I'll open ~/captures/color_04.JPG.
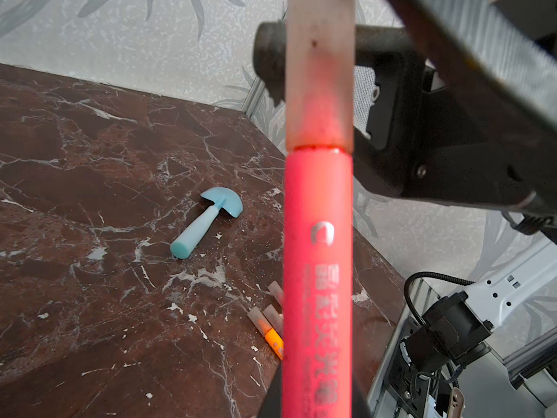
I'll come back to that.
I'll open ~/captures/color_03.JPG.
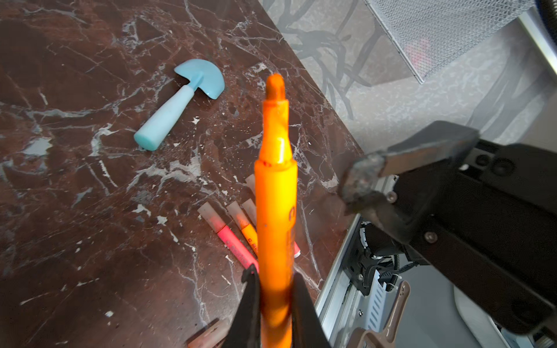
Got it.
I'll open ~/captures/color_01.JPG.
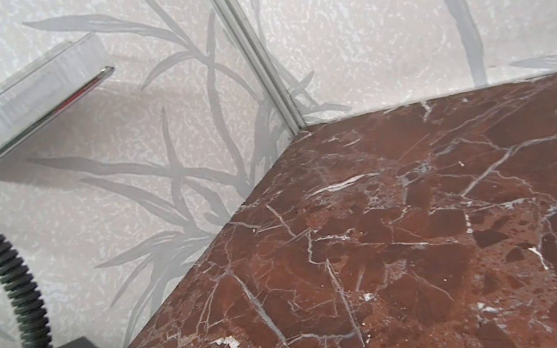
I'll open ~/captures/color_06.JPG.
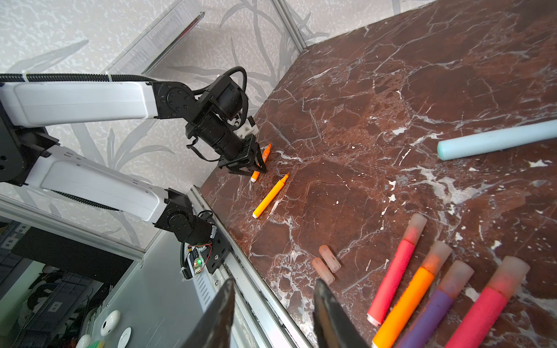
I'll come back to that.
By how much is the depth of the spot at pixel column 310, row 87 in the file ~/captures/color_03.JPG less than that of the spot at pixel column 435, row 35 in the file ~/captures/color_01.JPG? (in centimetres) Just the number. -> 10.1
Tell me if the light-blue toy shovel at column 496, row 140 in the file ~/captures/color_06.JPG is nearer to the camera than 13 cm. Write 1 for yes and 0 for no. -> 0
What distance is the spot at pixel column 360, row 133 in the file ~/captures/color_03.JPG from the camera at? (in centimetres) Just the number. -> 63.8
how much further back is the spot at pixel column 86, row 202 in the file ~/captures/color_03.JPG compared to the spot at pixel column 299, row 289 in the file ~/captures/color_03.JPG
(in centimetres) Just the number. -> 11.4
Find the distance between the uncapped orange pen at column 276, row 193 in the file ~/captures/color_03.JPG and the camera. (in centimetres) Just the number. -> 6.4
